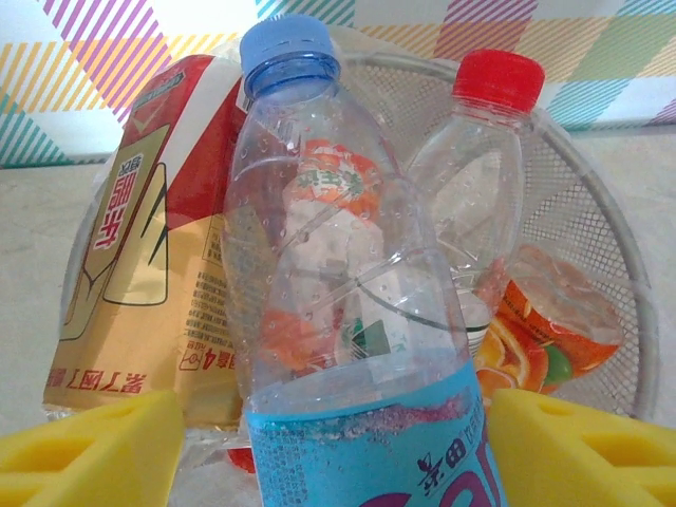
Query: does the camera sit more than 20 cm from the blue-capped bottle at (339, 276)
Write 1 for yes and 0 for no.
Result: 0
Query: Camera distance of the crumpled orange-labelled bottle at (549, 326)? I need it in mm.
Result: approximately 179 mm
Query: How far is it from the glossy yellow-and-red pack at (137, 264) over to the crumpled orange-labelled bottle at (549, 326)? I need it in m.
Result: approximately 0.166 m
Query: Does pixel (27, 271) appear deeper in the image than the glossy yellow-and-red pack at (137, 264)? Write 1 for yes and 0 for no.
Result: 1
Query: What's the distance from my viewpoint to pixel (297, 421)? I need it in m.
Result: approximately 0.103 m
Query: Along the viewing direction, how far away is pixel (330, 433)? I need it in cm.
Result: approximately 10.0 cm
